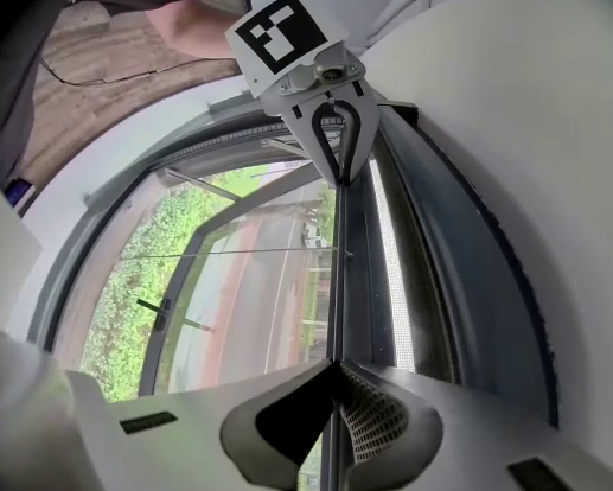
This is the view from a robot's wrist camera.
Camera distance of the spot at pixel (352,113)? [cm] 15.6 cm
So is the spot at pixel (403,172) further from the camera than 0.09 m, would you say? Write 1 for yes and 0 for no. 1
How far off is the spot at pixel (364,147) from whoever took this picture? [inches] 6.6 in
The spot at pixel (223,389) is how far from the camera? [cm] 5.8 cm
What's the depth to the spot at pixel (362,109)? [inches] 6.0 in
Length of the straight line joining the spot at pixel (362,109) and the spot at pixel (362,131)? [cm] 2.1 cm
